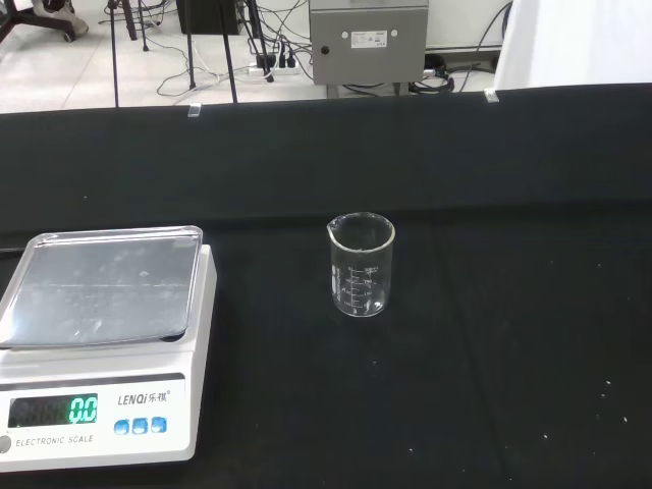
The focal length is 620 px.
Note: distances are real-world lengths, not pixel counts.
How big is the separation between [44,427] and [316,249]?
13.98 inches

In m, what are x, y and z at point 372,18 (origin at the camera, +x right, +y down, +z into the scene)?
(0.132, -0.689, 1.898)

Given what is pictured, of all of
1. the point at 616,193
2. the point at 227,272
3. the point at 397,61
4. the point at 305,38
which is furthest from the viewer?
the point at 305,38

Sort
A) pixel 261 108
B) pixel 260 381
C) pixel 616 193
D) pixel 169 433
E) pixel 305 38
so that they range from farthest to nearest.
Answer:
pixel 305 38 > pixel 261 108 > pixel 616 193 > pixel 260 381 > pixel 169 433

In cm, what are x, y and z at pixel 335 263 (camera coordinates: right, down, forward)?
(0.7, 1.9, 64.4)

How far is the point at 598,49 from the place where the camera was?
4.605 feet

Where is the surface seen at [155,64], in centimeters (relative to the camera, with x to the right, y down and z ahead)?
(-69.5, -72.6, 251.2)

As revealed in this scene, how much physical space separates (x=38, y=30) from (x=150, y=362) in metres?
2.734

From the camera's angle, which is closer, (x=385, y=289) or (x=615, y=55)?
(x=385, y=289)

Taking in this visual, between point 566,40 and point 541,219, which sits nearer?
point 541,219

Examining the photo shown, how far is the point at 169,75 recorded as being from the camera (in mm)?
2440

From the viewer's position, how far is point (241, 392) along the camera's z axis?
1.978 feet

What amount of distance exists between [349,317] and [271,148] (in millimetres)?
362

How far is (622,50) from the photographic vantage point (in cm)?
133.8

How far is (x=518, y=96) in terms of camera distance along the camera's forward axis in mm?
1056

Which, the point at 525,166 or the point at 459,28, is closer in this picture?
the point at 525,166

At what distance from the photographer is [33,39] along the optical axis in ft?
8.929

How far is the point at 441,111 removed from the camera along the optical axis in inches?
40.18

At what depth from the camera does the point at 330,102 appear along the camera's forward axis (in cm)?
104.5

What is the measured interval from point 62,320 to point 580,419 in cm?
48.2

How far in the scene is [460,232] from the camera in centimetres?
78.4

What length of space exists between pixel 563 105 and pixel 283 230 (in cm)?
54.9

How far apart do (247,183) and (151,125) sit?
228 mm
